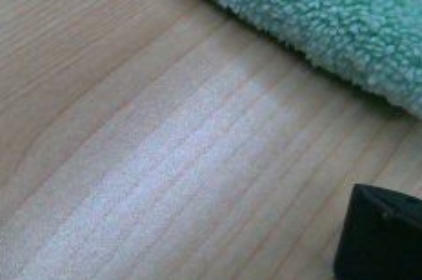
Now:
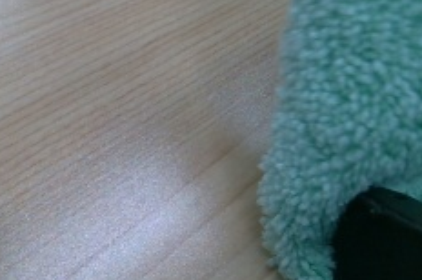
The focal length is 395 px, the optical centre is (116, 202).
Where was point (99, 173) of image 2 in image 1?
[105, 16]
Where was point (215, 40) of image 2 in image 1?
out of view
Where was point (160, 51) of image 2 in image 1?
out of view
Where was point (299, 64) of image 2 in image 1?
moved
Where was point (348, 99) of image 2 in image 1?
out of view
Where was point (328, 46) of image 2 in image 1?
out of view
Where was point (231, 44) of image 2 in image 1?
out of view
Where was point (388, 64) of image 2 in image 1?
out of view
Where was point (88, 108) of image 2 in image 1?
out of view
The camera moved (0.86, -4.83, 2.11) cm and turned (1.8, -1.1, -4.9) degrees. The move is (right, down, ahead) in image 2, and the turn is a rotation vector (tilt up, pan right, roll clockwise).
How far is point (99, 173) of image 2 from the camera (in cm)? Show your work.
In image 1: (105, 16)
Lens distortion: small
Corrected for the turn = (105, 16) rotated by (-1.8, 1.1, 4.9) degrees = (128, 31)
Disparity in y = 31 − 173 = -142 px
Pixels from centre = 31 − 202 = -171 px
Depth = (focal length × move down − pixels from centre × move ahead) / disparity = (395 × (-4.83) − (-171) × 2.11) / (-142) = (-1907.85 − (-360.81)) / (-142) = -1547.04 / (-142) = 10.9 cm
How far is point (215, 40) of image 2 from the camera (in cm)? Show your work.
In image 1: out of view, so can't triangulate
Depth by eye ≈ 12.9 cm
